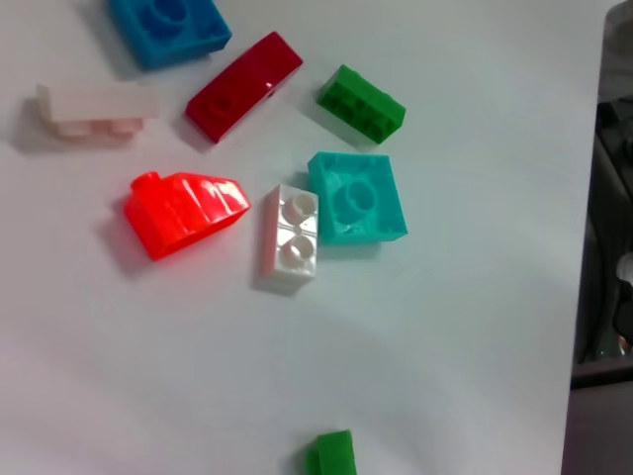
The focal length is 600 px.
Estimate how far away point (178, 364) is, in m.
0.177
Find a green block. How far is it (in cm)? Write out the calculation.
Position in the image: (331, 456)
Edge pixels: (306, 452), (353, 452)
Size in the image = 353 − 306 = 47 px
Real size ≈ 1.5 cm
Distance from the camera = focal length × real size / size in the image = 600 × 1.5 / 47 = 19.1 cm
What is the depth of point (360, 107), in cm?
23.3
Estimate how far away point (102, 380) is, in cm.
16.5
